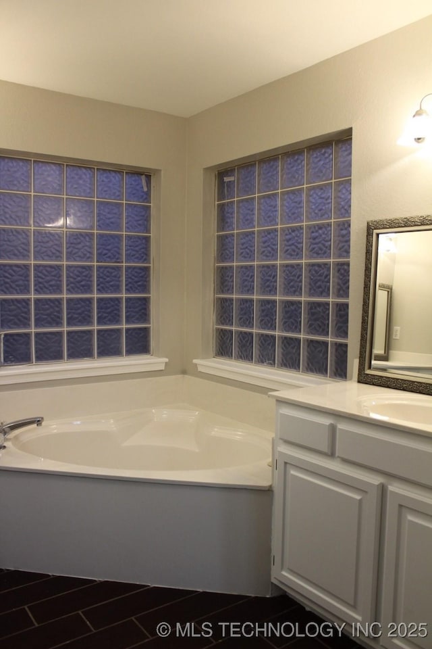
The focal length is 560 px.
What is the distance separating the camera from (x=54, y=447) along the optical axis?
10.3ft

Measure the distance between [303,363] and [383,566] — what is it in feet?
4.43

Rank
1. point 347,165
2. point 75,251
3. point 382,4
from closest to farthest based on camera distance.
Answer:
point 382,4, point 347,165, point 75,251

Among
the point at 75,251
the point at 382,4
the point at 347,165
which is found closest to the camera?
the point at 382,4

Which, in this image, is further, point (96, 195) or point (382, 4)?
point (96, 195)

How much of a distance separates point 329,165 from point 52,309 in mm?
1819

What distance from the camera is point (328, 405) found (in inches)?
81.5

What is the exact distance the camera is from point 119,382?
353cm

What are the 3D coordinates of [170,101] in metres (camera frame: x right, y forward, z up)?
(-0.27, 3.34, 1.34)

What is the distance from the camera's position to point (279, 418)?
2277 millimetres

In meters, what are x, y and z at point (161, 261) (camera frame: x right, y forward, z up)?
(-0.36, 3.68, 0.41)

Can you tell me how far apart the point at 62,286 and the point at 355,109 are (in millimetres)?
1944

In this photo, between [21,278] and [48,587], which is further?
[21,278]

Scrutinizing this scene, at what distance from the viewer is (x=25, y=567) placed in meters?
2.59

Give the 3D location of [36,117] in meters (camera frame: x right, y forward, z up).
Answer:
(-1.02, 3.15, 1.17)

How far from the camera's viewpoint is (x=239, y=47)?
2.58m

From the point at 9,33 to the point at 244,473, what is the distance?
7.24 ft

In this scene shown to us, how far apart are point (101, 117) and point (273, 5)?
1475 mm

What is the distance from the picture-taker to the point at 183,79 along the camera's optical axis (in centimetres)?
300

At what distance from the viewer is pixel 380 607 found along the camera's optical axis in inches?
75.0

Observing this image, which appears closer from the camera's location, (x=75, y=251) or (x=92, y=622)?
(x=92, y=622)

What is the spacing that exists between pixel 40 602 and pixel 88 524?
36 cm

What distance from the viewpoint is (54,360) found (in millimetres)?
3410
